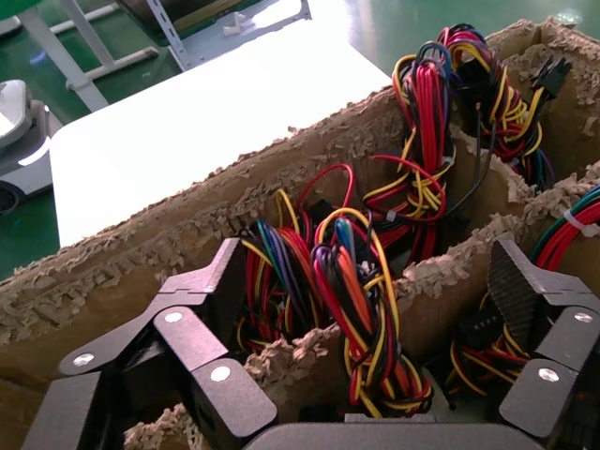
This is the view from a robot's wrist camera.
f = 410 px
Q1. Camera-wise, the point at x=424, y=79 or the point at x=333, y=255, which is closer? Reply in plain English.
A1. Measured from the camera, the closer of the point at x=424, y=79 and the point at x=333, y=255 is the point at x=333, y=255.

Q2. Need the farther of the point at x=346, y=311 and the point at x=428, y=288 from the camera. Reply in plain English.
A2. In terms of distance to the camera, between the point at x=346, y=311 and the point at x=428, y=288 the larger belongs to the point at x=428, y=288.

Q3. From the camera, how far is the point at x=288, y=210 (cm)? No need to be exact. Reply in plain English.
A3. Relative to the camera, the point at x=288, y=210 sits at a depth of 22 centimeters.

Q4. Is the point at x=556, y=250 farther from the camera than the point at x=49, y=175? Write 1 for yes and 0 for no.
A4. 0

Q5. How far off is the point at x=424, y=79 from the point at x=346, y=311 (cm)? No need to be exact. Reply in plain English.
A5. The straight-line distance between the point at x=346, y=311 and the point at x=424, y=79 is 12 centimeters.

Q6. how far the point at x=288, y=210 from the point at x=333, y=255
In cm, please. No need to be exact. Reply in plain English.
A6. The Euclidean distance from the point at x=288, y=210 to the point at x=333, y=255 measures 7 centimeters.

